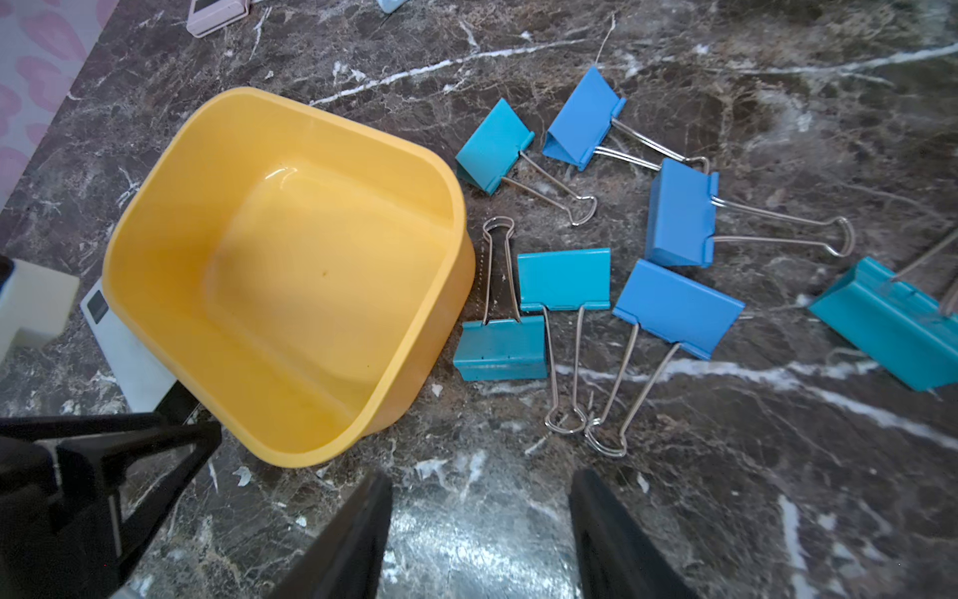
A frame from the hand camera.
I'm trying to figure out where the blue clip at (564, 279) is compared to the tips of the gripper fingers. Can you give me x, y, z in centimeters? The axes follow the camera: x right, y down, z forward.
[5.0, -6.2, 9.7]

